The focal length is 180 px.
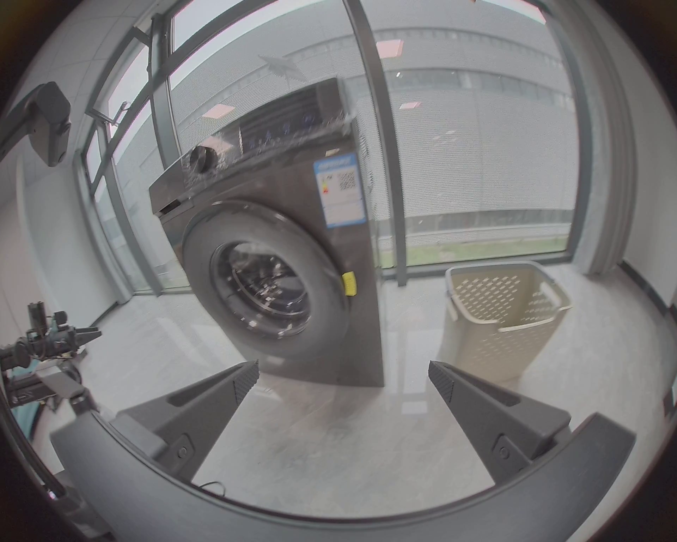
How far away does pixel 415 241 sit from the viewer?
41.27 inches

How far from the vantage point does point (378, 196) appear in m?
0.913

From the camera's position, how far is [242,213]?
33.5 centimetres

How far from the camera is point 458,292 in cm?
57.7

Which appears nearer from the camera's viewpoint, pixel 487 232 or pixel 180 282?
pixel 487 232

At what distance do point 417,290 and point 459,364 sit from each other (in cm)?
59.9

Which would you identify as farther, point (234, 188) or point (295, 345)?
point (295, 345)

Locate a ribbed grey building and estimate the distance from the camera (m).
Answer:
[479, 140], 0.674 m

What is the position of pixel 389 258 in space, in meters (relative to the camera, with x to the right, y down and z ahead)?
(0.304, -0.073, 1.085)

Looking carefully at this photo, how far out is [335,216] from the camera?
0.301 meters

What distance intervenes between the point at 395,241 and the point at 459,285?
0.449 metres

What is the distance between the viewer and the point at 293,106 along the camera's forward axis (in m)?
0.215

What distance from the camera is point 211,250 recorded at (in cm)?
40.5

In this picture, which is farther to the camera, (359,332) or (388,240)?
(388,240)

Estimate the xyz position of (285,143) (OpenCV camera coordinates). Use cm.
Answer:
(-8.3, -19.6, 24.1)

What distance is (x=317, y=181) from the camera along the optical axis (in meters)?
0.275

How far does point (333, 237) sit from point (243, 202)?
189 millimetres

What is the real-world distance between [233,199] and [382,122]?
0.738 metres
